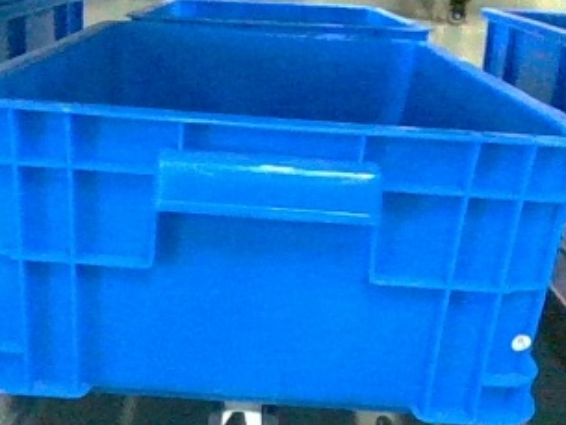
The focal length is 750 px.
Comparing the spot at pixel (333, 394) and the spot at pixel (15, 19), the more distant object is the spot at pixel (15, 19).
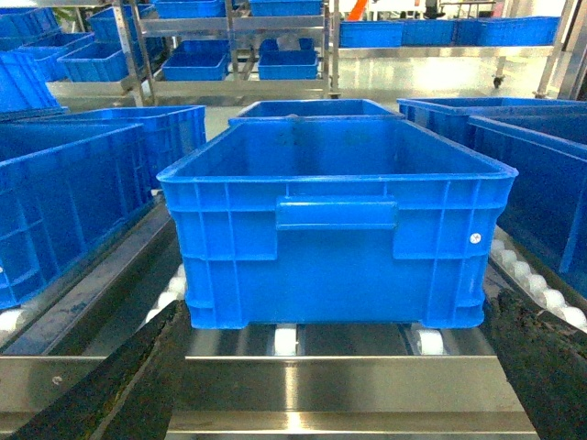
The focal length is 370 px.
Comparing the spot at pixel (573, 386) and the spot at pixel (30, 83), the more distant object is the spot at pixel (30, 83).
